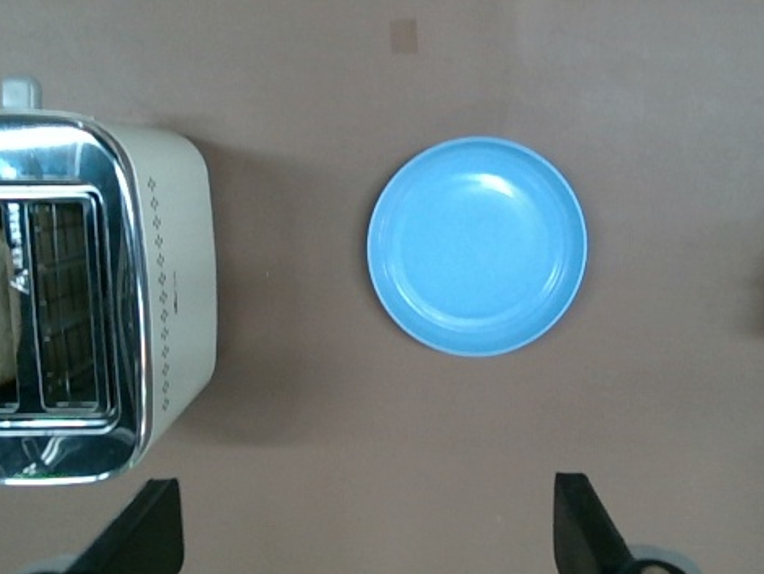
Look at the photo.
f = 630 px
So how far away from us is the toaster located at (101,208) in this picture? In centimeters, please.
40 centimeters
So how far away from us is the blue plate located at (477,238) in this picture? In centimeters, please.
58 centimeters
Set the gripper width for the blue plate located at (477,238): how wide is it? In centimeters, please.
20 centimeters
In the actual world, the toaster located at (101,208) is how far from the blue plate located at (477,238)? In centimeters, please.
32 centimeters
